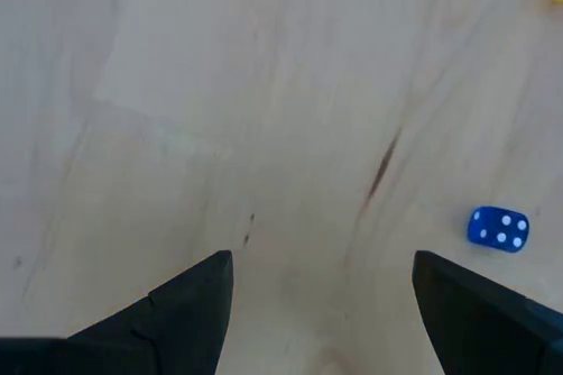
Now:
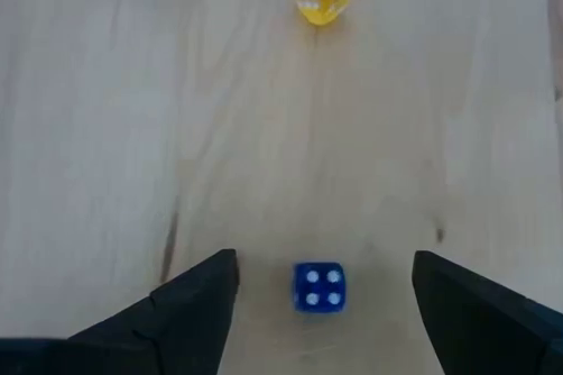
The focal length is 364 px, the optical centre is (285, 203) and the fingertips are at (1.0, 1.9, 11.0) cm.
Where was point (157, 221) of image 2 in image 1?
[380, 142]
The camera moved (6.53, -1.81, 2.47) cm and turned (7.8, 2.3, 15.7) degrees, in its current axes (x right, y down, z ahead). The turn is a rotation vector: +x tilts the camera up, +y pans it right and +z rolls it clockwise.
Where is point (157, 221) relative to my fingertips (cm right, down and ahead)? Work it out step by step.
In image 1: (380, 142)
Lens distortion: small
Corrected for the turn = (380, 142) rotated by (-7.8, -2.3, -15.7) degrees = (350, 171)
Parallax in x = 350 - 157 = 193 px
Pixels from centre = 350 - 285 = 65 px
Depth = (focal length * move right - pixels from centre * move ahead) / parallax = (364 * 6.53 - 65 * 2.47) / 193 = (2376.92 - 160.55) / 193 = 2216.37 / 193 = 11.5 cm
Right of the camera = (x - centre x) * depth / focal length = (157 - 285) * 11.5 / 364 = -4.0 cm
Down from the camera = (y - centre y) * depth / focal length = (221 - 203) * 11.5 / 364 = 0.6 cm
From the fingertips = (right, down, depth) - fingertips = (-4.0, 0.6, 11.5) - (1.0, 1.9, 11.0) = (-5.0, -1.3, 0.5) cm
Between the fingers? no
